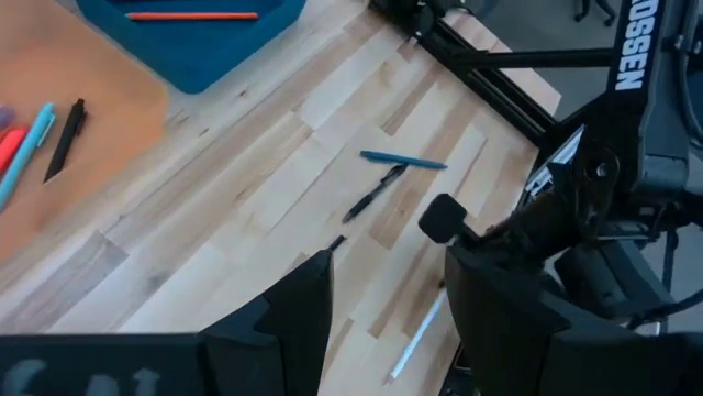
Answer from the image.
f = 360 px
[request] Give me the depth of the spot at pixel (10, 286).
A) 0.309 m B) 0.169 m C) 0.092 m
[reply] A) 0.309 m
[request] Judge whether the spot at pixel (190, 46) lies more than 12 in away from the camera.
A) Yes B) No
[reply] A) Yes
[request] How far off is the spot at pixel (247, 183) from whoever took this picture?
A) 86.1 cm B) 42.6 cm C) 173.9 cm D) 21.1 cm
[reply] B) 42.6 cm
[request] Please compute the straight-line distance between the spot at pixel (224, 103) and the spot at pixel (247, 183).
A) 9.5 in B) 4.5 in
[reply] B) 4.5 in
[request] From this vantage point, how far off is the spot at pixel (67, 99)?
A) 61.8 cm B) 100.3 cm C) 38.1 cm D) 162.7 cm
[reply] C) 38.1 cm
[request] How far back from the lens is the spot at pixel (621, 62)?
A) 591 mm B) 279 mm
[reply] B) 279 mm
